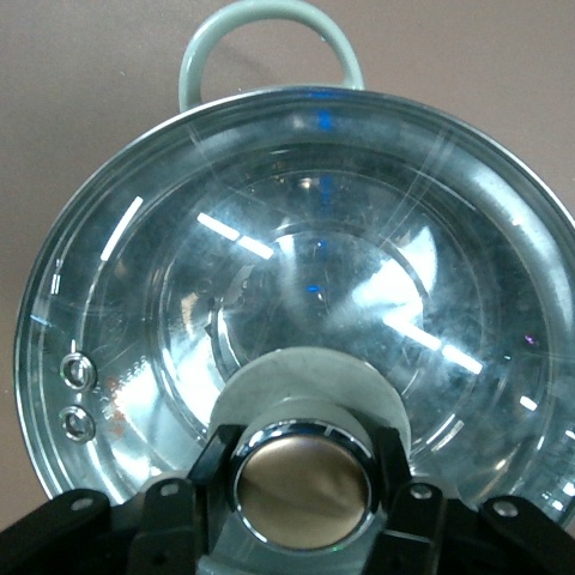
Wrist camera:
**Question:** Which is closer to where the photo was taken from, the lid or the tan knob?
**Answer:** The tan knob

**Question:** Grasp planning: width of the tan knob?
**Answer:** 0.04 m

